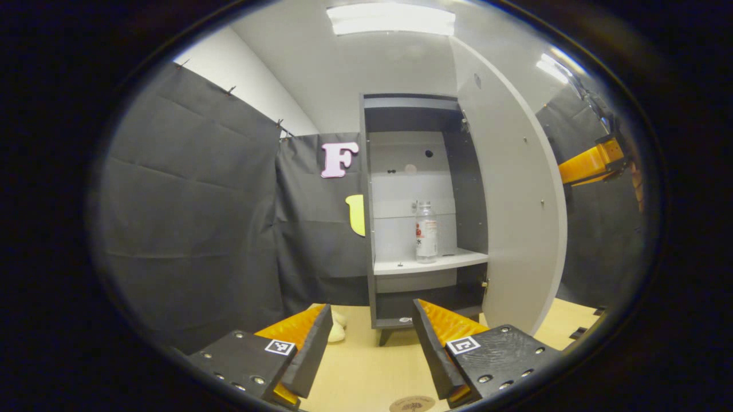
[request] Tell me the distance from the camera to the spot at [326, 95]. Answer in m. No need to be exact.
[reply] 2.16
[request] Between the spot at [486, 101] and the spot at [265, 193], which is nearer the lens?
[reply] spot at [486, 101]
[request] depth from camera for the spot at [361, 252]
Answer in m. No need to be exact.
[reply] 1.11
